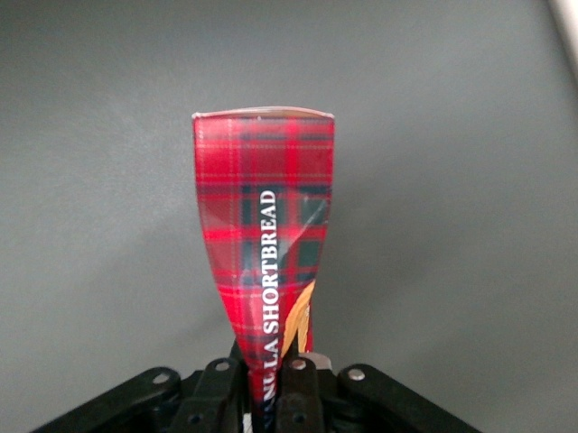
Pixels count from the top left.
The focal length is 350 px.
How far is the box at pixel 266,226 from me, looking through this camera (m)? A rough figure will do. Looks like 0.10 meters.
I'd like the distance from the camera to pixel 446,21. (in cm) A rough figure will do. Close to 29 centimeters.
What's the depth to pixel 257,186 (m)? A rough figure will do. Maybe 0.10 meters.
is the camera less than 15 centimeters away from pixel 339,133 no
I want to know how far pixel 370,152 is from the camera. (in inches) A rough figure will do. Approximately 12 inches.
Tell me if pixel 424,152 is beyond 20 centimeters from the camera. yes
